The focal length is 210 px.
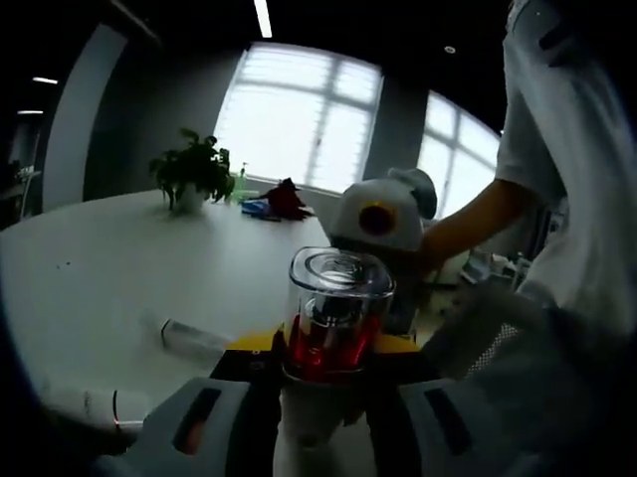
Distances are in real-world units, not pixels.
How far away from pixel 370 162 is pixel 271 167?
1132mm

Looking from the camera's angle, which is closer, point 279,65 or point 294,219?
point 294,219

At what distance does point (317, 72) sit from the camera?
6.417 ft

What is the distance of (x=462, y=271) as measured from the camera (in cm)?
186.7

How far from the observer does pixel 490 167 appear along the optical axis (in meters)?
2.513

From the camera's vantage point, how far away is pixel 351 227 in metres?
0.162

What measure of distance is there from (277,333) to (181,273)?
33.2cm

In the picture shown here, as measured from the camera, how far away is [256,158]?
7.111 feet

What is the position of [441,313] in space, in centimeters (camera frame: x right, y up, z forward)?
(132.5, -84.3, 198.6)

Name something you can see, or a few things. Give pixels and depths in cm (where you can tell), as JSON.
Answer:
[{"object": "potted plant", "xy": [194, 174], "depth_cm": 67.2}, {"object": "table", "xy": [108, 259]}, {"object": "white tube", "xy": [189, 336], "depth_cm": 17.4}, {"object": "white bottle", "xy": [90, 407]}]

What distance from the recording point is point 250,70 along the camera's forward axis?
1.833 meters

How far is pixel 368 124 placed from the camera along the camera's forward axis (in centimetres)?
221.5

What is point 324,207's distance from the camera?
230.2 cm

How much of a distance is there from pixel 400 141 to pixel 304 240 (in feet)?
7.083

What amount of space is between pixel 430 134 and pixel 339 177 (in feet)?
4.586

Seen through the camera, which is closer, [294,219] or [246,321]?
[246,321]

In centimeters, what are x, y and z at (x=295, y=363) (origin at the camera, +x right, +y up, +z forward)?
(-1.2, -5.5, 8.0)

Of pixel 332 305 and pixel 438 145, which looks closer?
pixel 332 305
